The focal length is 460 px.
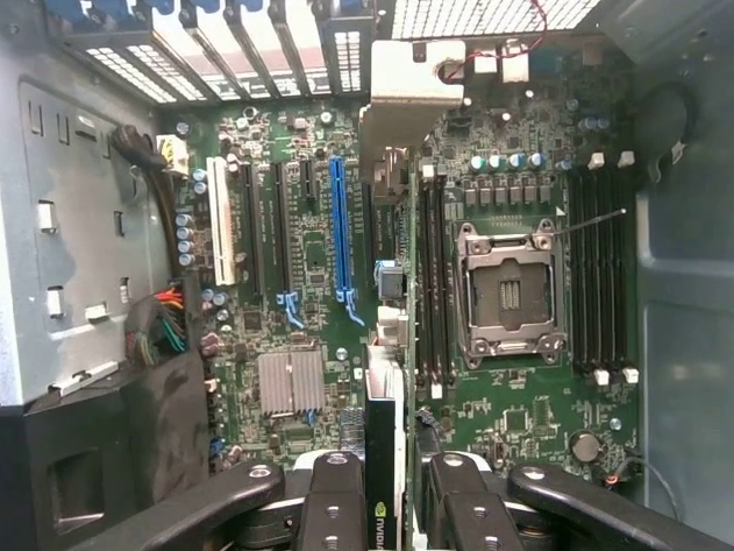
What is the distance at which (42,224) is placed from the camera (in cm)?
19.9

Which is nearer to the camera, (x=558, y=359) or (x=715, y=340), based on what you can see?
(x=715, y=340)

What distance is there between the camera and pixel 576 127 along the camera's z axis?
317 millimetres

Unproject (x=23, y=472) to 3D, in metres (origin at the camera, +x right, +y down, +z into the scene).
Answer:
(-0.137, 0.079, 0.179)

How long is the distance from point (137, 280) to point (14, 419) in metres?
0.115

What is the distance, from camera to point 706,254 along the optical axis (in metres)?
0.259

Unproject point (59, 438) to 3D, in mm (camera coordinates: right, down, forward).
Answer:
(-128, 68, 187)

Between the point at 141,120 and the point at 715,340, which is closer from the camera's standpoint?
the point at 715,340

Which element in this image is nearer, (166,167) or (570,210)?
(166,167)

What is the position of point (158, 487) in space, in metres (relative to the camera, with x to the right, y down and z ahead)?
(-0.108, 0.110, 0.233)

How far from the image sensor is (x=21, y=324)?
0.183 metres

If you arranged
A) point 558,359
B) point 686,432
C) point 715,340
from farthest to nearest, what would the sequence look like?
point 558,359 > point 686,432 > point 715,340

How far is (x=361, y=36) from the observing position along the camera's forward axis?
22.7cm

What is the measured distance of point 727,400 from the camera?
0.247m

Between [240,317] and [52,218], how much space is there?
0.463 ft

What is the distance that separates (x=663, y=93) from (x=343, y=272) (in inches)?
9.02

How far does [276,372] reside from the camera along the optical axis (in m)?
0.321

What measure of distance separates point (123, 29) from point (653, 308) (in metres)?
0.348

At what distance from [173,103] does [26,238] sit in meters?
0.153

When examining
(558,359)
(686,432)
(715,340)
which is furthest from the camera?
(558,359)

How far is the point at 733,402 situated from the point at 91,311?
34.1cm

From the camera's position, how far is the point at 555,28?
27.6 centimetres

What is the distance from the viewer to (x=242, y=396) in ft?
1.068
